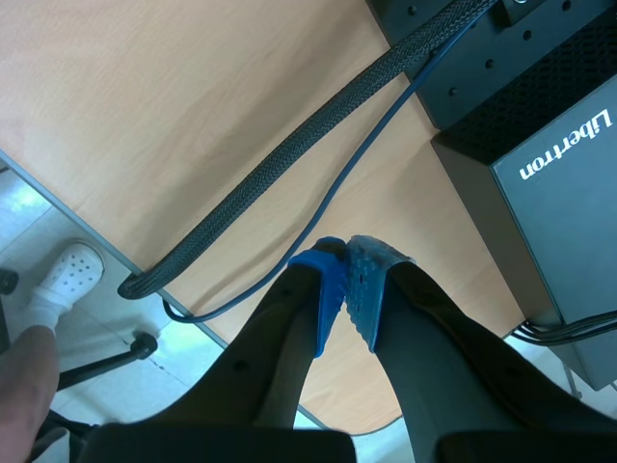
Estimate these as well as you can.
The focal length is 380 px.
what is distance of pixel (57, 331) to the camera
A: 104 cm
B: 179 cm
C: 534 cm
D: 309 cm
A
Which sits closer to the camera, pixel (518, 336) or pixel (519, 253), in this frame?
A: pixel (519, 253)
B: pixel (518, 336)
A
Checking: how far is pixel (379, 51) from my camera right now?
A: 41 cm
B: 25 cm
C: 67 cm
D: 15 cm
B
